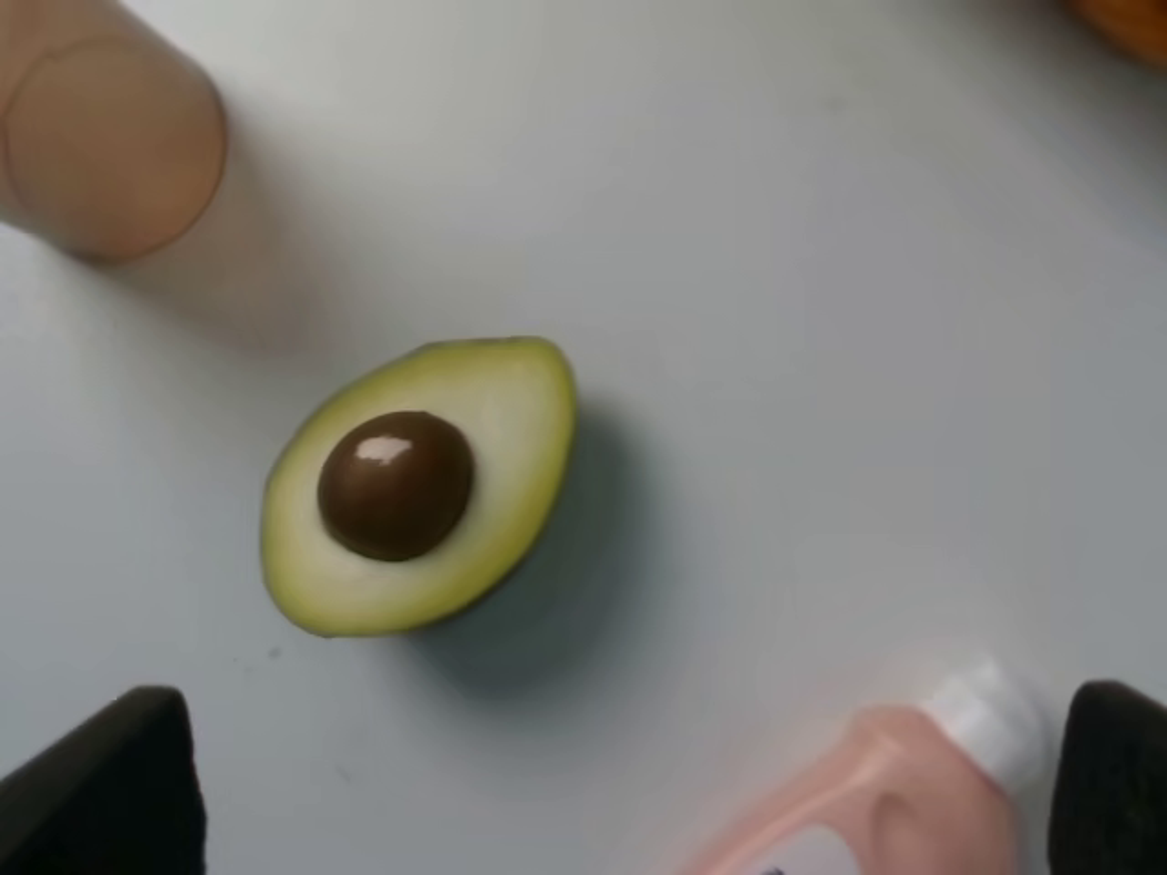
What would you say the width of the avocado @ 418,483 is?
82 mm
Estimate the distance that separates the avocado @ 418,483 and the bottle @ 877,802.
123 mm
